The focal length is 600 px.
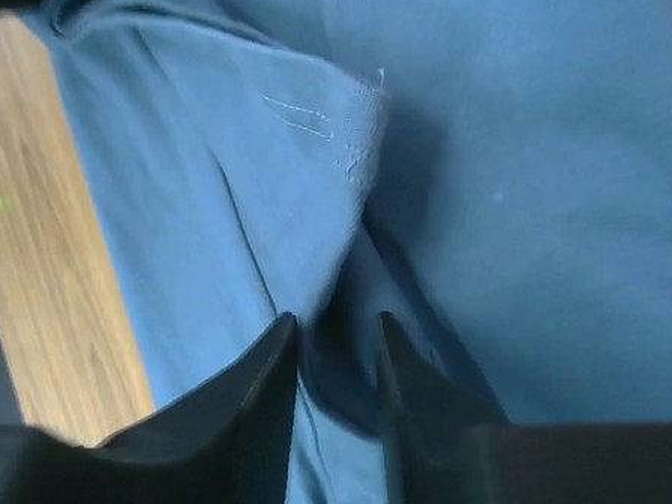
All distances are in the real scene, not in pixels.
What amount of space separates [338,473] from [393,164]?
0.330 feet

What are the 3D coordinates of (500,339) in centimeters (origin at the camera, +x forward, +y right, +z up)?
(15.2, 4.3, -2.3)

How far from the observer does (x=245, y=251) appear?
0.217 metres

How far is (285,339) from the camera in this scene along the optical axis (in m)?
0.127

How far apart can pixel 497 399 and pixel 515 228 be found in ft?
0.152

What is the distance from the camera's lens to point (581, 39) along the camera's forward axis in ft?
0.439

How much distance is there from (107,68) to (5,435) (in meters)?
0.249

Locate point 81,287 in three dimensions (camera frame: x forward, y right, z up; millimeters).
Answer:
(311, -132, -18)

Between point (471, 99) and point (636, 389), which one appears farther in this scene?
point (471, 99)

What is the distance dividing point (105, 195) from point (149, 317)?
0.059 meters

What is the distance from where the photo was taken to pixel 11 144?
339 millimetres

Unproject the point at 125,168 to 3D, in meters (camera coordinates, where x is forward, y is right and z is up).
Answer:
(0.262, -0.092, 0.036)

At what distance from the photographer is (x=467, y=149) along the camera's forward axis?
15.5cm

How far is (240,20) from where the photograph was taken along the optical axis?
20.3 centimetres

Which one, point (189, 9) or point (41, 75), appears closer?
point (189, 9)

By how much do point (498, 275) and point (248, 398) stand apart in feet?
0.266

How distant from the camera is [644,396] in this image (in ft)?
0.428

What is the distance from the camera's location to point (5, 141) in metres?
0.342

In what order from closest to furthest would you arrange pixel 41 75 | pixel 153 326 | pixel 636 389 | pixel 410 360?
pixel 410 360 < pixel 636 389 < pixel 153 326 < pixel 41 75

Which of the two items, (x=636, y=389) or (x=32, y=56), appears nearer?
(x=636, y=389)

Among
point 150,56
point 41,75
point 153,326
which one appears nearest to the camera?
point 150,56

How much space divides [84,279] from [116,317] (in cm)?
3.2

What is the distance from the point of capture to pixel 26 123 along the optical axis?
324mm
